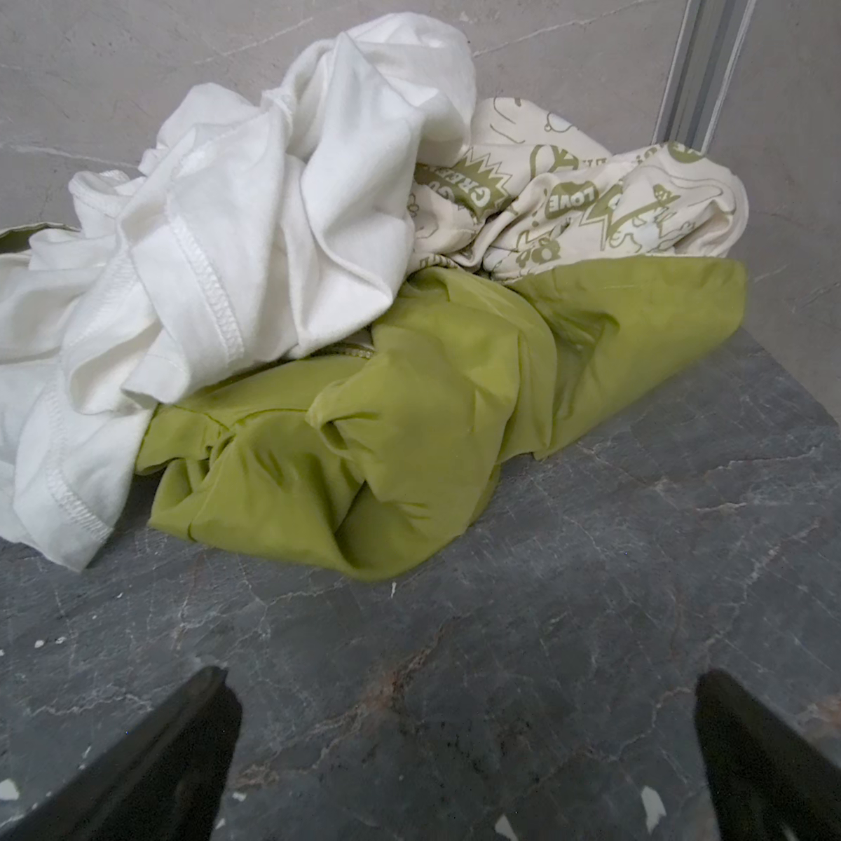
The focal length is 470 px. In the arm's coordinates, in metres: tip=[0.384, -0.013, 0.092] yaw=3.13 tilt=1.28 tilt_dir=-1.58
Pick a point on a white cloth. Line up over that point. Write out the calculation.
White cloth: pixel (186, 293)
Going straight down, the gripper lands at: (457, 791)
Gap right in the image ≈ -0.084 m
Gap up in the image ≈ 0.097 m
Image right, in the arm's axes = (cos(yaw), sin(yaw)) = (cos(3.13), sin(3.13)) = (-1.000, 0.012)
Image up, in the arm's axes = (-sin(yaw), cos(yaw)) = (-0.012, -1.000)
Move = gap right · image right + gap up · image up = -0.084 · (-1.000, 0.012) + 0.097 · (-0.012, -1.000) = (0.083, -0.098) m
Target = tip + move = (0.384, -0.013) + (0.083, -0.098) = (0.467, -0.111) m
Distance to move = √(0.083² + (-0.098)²) = 0.128 m
Lined up to begin with (within 0.02 m)? 0.128 ≥ 0.02, so no
